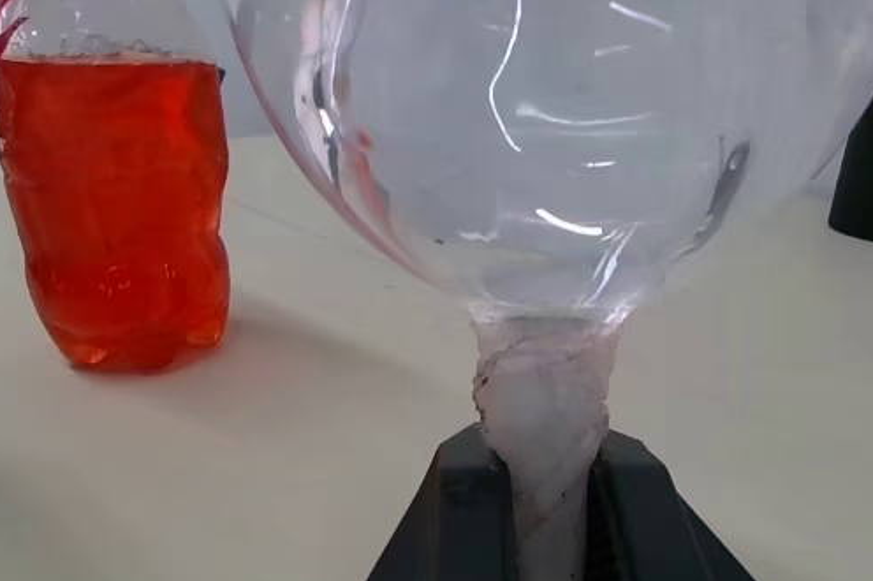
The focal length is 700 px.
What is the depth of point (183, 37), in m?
0.233
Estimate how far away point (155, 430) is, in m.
0.214
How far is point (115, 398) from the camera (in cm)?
23.0
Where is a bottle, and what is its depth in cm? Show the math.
Location: (102, 73)
Edge pixels: (4, 173), (225, 144)
Apparent span = sqrt((225 - 4)^2 + (173 - 144)^2) = 223 px
Actual span: about 7.2 cm
Depth = focal length * actual span / apparent span = 700 * 7.2 / 223 = 22.6 cm
